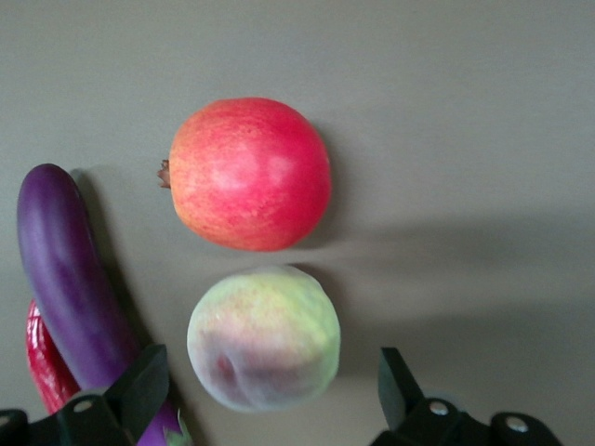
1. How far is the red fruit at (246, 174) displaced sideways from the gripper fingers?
Looks like 11 mm to the left.
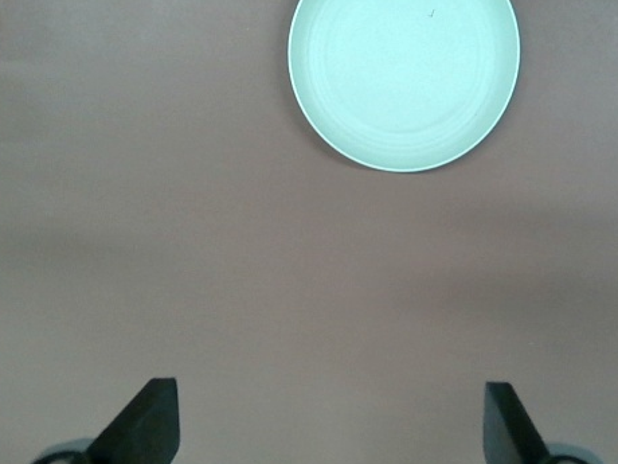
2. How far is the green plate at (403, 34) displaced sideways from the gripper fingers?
Looks like 48 mm to the right.
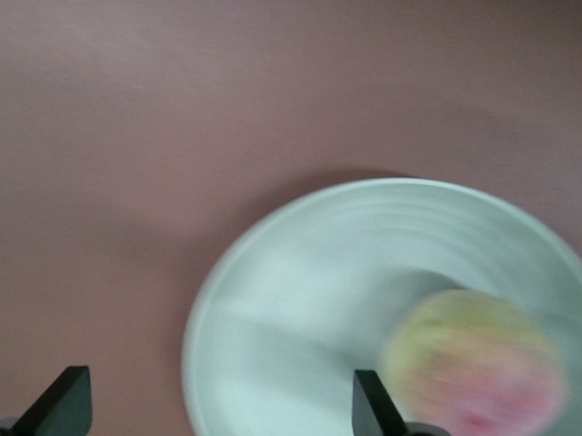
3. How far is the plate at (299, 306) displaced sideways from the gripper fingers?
Looks like 38 mm to the right.
